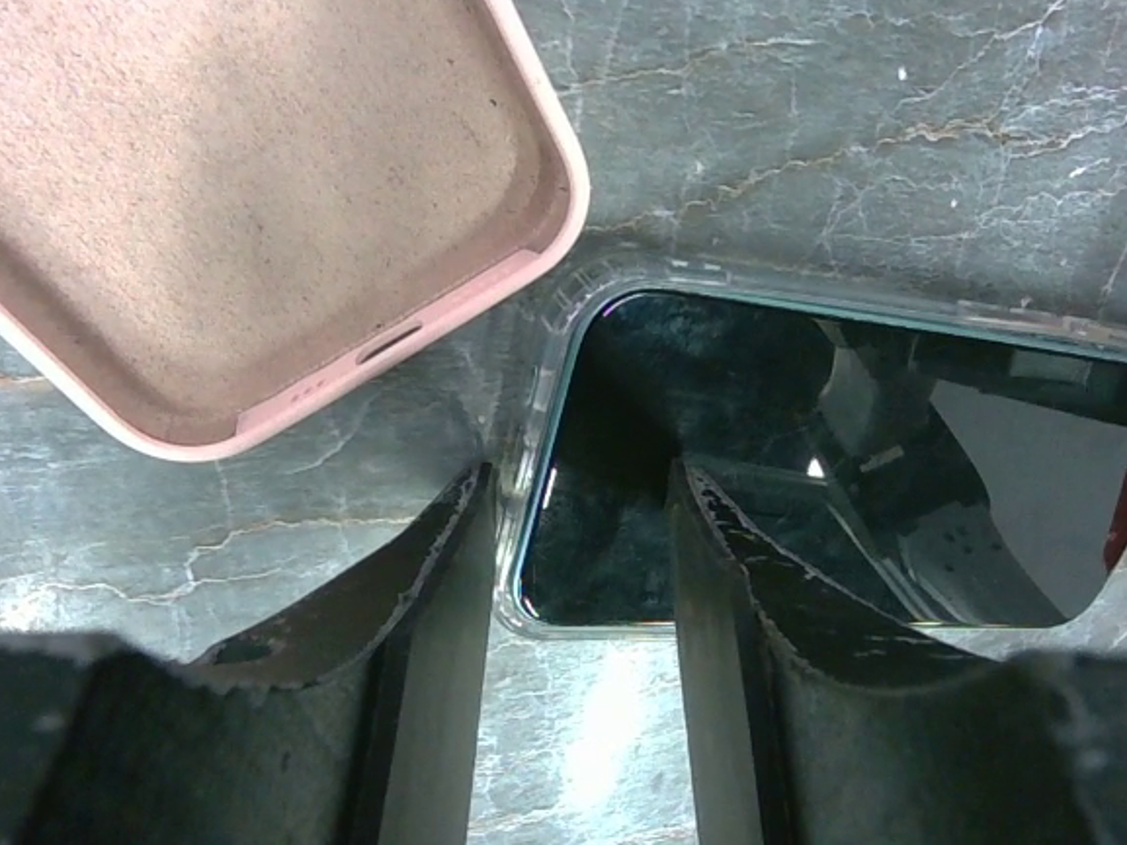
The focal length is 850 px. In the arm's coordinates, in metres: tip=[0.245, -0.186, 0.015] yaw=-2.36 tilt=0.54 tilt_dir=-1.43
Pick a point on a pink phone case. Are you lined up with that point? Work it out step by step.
Pink phone case: at (192, 121)
Going straight down, the gripper lands at: (583, 484)
Error right in the image ~ -0.052 m
Error up in the image ~ 0.064 m
Image right, in the arm's axes = (cos(yaw), sin(yaw)) = (cos(-2.36), sin(-2.36)) = (-0.710, -0.704)
Image up, in the arm's axes = (-sin(yaw), cos(yaw)) = (0.704, -0.710)
Move = error right * image right + error up * image up = -0.052 * (-0.710, -0.704) + 0.064 * (0.704, -0.710) = (0.082, -0.009) m
Target = tip + move = (0.245, -0.186) + (0.082, -0.009) = (0.327, -0.195) m
Distance to move = sqrt(0.082**2 + (-0.009)**2) = 0.082 m
Lined up (within 0.02 m)? 0.082 >= 0.02, so no
